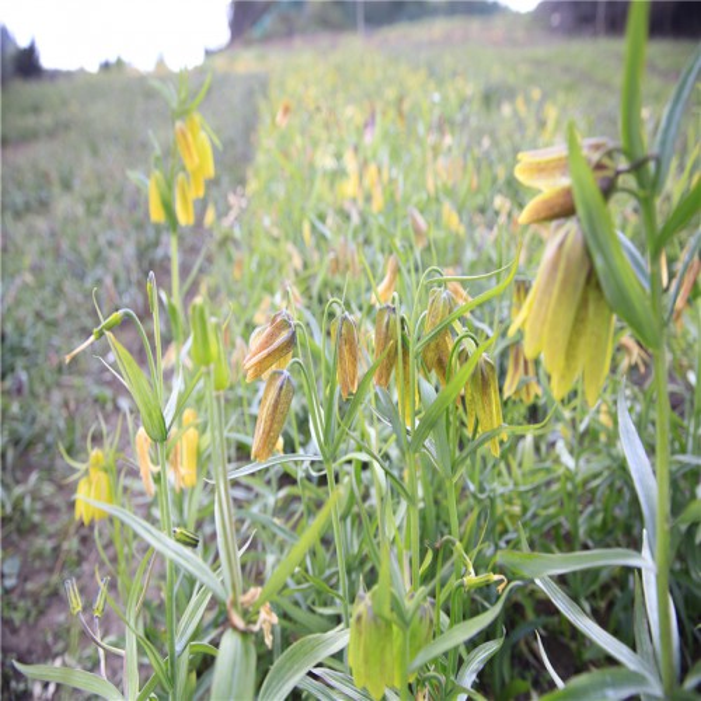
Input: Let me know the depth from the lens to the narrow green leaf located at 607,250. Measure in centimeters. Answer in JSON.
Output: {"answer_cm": 26.2}
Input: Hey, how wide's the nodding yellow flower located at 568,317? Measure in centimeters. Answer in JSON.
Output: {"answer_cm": 2.6}
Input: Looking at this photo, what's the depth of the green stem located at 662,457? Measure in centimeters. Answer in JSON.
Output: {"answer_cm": 28.5}
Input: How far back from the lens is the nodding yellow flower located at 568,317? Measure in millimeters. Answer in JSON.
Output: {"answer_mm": 276}
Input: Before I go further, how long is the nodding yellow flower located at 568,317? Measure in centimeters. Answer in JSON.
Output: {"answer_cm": 4.7}
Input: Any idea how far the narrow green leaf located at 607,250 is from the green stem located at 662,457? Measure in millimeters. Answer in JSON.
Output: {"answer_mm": 61}
